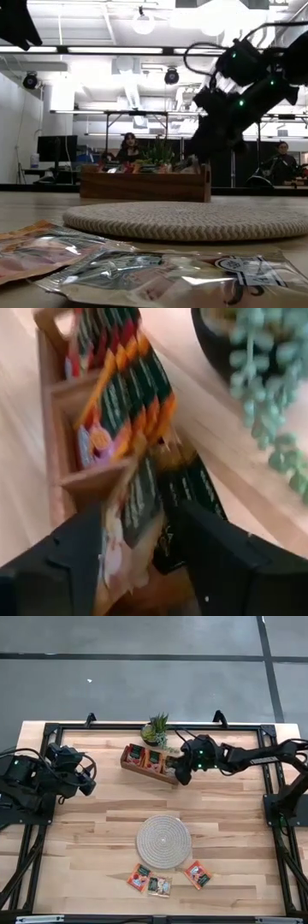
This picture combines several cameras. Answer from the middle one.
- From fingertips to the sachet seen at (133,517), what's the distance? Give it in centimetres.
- Approximately 1.5 cm.
